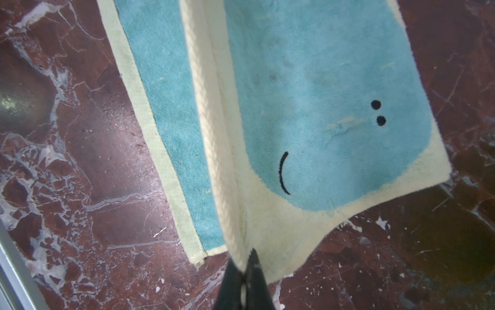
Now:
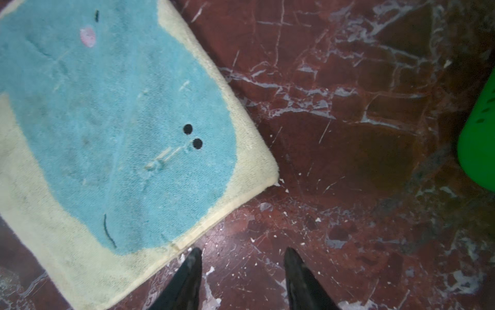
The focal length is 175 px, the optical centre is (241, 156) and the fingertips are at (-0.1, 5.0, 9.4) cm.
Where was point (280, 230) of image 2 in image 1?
[367, 268]
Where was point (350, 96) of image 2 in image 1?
[472, 187]
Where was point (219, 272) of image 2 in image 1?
[296, 280]
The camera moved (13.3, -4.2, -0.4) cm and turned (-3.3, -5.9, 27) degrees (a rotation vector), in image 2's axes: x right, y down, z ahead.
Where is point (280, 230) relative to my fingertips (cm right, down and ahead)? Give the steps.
Match in image 1: (367, 268)
Lens distortion: small
Without the rotation = (367, 268) rotated by (3.3, 5.9, -27) degrees = (432, 187)
Disparity in x = 432 - 280 = 152 px
Pixels from centre = 432 - 241 = 191 px
Depth = (focal length · move right - pixels from centre · move ahead) / disparity = (175 · 13.3 - 191 · (-0.4)) / 152 = (2327.5 - (-76.4)) / 152 = 2403.9 / 152 = 15.8 cm
Right of the camera ≈ 3.6 cm
Down from the camera ≈ 6.3 cm
From the fingertips = (right, down, depth) - fingertips = (3.6, 6.3, 15.8) - (-0.1, 5.0, 9.4) = (3.7, 1.3, 6.4) cm
Is that point where the fingertips would close? no
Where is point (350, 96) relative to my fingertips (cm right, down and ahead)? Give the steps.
Match in image 1: (472, 187)
Lens distortion: small
Without the rotation = (472, 187) rotated by (3.3, 5.9, -27) degrees = (516, 50)
Disparity in x = 516 - 350 = 166 px
Pixels from centre = 516 - 241 = 275 px
Depth = (focal length · move right - pixels from centre · move ahead) / disparity = (175 · 13.3 - 275 · (-0.4)) / 166 = (2327.5 - (-110)) / 166 = 2437.5 / 166 = 14.7 cm
Right of the camera ≈ 9.3 cm
Down from the camera ≈ -4.7 cm
From the fingertips = (right, down, depth) - fingertips = (9.3, -4.7, 14.7) - (-0.1, 5.0, 9.4) = (9.4, -9.7, 5.3) cm
Is that point where the fingertips would close? no
